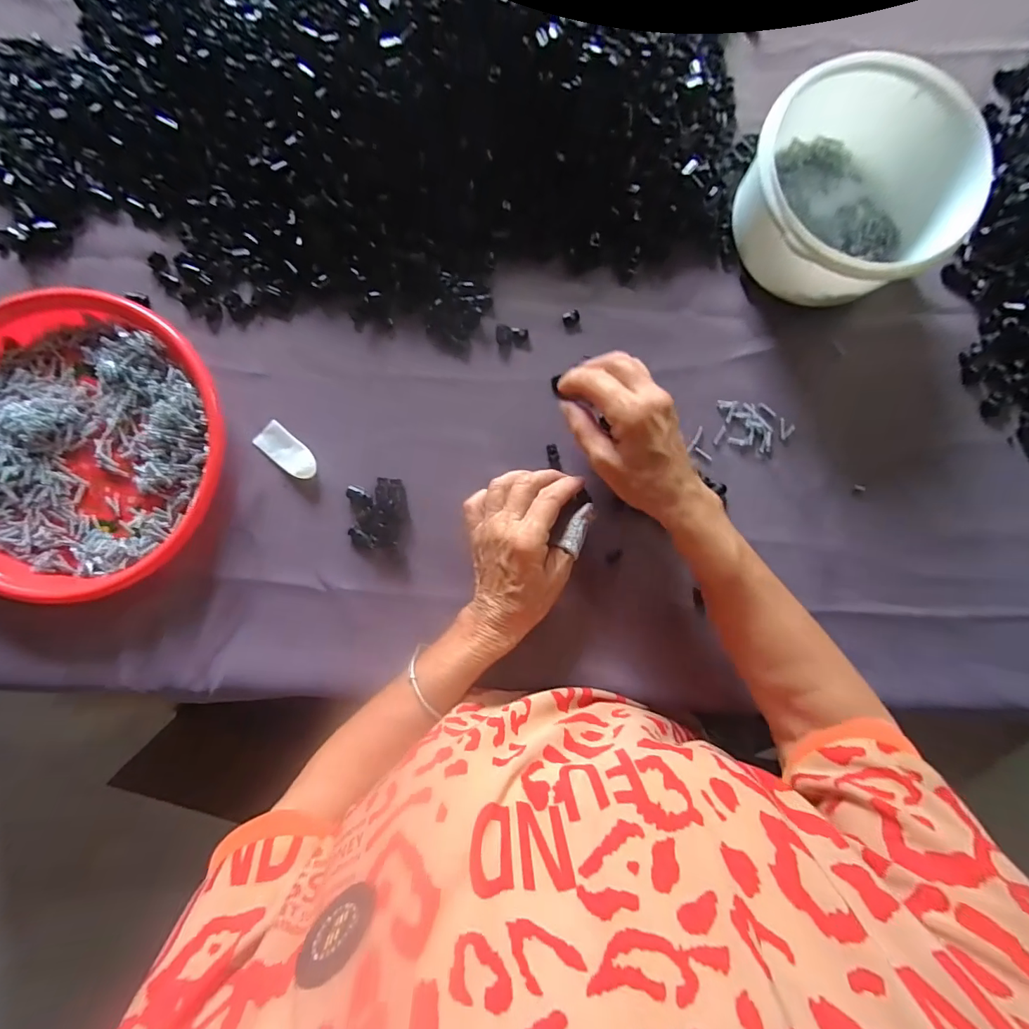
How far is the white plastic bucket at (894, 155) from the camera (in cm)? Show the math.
Opposite edges: (741, 179), (993, 178)
True span: about 19.9 cm
Span in the image = sqrt((993 - 741)^2 + (179 - 178)^2) = 252 px
Focal length: about 460 px
Distance from the camera = focal length * true span / span in the image = 460 * 19.9 / 252 = 36.3 cm
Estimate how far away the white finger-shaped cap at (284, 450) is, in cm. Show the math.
Opposite edges: (261, 430), (315, 476)
True span: about 6.0 cm
Span in the image = sqrt((315 - 261)^2 + (476 - 430)^2) = 71 px
Distance from the camera = focal length * true span / span in the image = 460 * 6.0 / 71 = 38.9 cm
